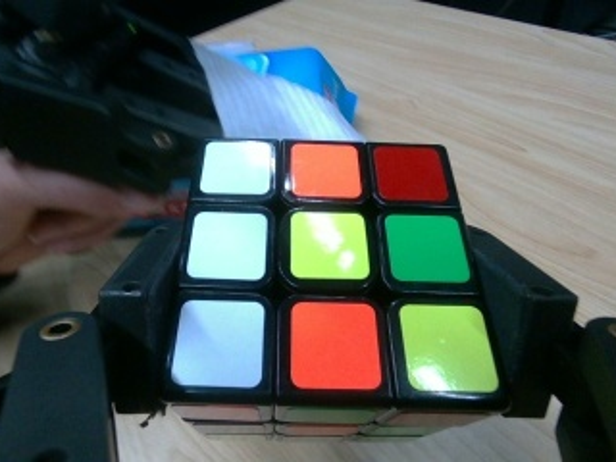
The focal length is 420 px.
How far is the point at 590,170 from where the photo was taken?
278 mm

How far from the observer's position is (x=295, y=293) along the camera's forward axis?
77 millimetres

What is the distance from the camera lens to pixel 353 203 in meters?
0.084

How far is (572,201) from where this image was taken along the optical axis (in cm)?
26.1

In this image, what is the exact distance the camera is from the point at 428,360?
69 mm

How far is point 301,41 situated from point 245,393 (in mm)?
477

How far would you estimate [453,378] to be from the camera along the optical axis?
0.067 m

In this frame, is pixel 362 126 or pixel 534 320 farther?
pixel 362 126

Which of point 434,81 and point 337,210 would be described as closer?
point 337,210

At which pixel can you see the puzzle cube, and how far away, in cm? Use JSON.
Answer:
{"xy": [326, 268], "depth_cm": 7.8}

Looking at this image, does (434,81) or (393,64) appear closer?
(434,81)

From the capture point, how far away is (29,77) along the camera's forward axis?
0.369 ft

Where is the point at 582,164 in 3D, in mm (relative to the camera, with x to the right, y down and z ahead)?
(175, -43, 283)

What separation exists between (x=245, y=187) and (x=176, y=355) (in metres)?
0.037

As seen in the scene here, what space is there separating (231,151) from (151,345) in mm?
48

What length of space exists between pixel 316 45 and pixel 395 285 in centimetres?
44.3

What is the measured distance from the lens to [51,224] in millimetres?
160

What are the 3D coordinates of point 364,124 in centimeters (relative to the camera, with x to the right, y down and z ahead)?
(4.5, -8.6, 34.1)
